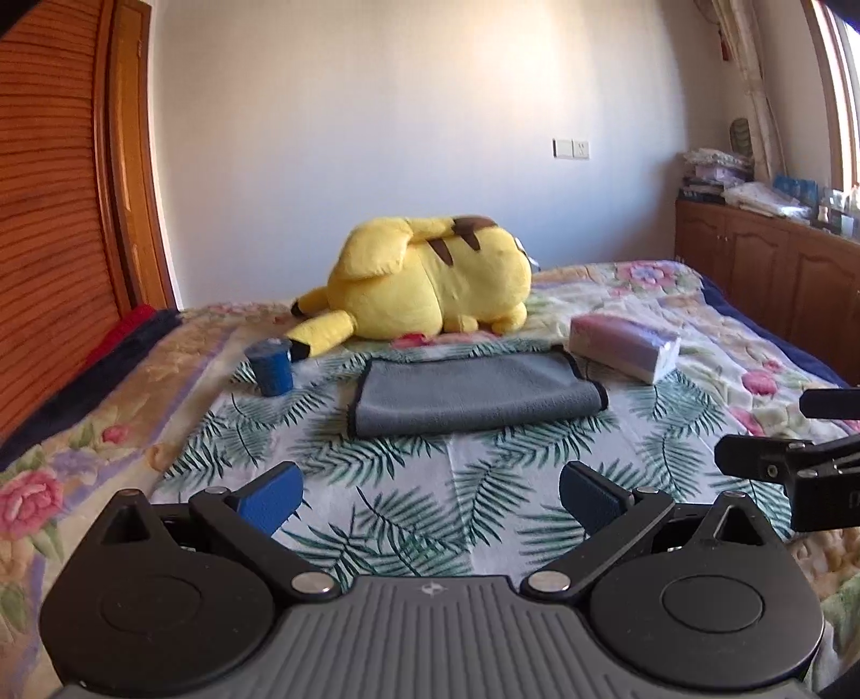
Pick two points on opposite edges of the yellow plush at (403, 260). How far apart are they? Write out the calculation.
Actual size ≈ 21.5 cm
Opposite edges: (398, 218), (413, 333)
Size in pixels = √((413 − 398)² + (333 − 218)²) = 116 px
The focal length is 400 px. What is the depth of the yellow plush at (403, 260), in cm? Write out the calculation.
Distance = focal length × actual size ÷ size in pixels = 400 × 21.5 ÷ 116 = 74.1 cm
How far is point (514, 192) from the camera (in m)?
1.596
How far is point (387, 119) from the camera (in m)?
1.424
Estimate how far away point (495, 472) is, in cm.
36.8
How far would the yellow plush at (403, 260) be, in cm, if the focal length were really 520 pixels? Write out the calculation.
Distance = focal length × actual size ÷ size in pixels = 520 × 21.5 ÷ 116 = 96.4 cm
